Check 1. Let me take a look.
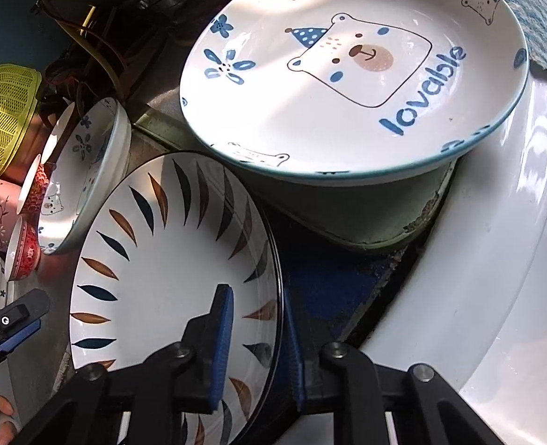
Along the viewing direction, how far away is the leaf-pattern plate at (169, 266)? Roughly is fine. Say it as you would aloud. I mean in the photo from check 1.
one hundred eighty-five millimetres
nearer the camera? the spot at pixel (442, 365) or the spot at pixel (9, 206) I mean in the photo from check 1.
the spot at pixel (442, 365)
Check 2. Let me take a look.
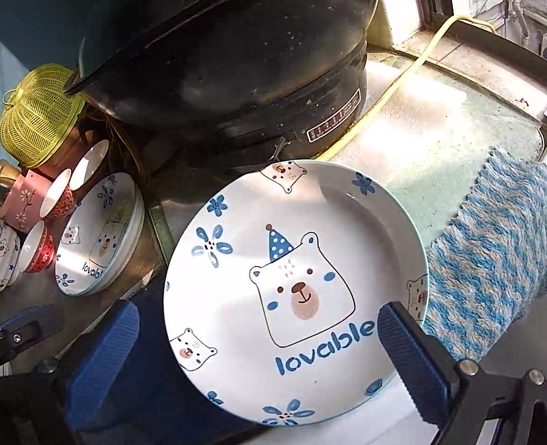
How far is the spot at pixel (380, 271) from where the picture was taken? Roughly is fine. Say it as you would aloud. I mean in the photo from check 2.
one hundred seventy-five millimetres
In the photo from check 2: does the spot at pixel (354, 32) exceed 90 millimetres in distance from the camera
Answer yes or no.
yes
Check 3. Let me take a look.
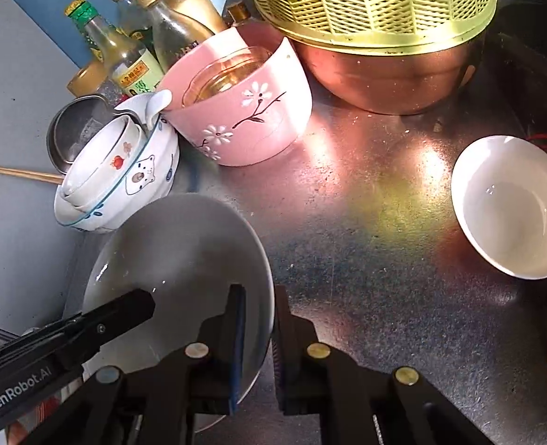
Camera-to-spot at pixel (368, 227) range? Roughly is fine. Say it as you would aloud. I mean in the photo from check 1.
one hundred seventeen millimetres
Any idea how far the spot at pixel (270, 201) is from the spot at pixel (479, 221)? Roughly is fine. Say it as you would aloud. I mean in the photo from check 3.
one hundred eighty-eight millimetres
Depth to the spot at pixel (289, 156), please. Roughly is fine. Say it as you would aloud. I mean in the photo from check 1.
one hundred twenty-four millimetres
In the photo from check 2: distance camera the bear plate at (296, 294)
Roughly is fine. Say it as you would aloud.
one hundred ninety-three millimetres
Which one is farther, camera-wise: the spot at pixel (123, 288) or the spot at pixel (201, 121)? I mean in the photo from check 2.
the spot at pixel (123, 288)
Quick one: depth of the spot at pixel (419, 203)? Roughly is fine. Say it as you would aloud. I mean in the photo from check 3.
two hundred seventeen millimetres
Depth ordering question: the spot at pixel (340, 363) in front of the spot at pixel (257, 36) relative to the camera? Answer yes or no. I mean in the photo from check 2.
no
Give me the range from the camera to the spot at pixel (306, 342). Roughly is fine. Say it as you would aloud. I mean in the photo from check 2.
one hundred seventy-five millimetres
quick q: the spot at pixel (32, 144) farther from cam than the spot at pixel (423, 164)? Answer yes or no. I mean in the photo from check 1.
yes
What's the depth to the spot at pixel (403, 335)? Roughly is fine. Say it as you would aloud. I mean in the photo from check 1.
one hundred two millimetres
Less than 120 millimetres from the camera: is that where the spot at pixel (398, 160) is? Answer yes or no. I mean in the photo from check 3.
no
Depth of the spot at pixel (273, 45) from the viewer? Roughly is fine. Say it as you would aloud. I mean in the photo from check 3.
two hundred sixty-one millimetres
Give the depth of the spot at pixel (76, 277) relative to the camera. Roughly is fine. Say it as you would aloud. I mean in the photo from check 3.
three hundred fifty millimetres
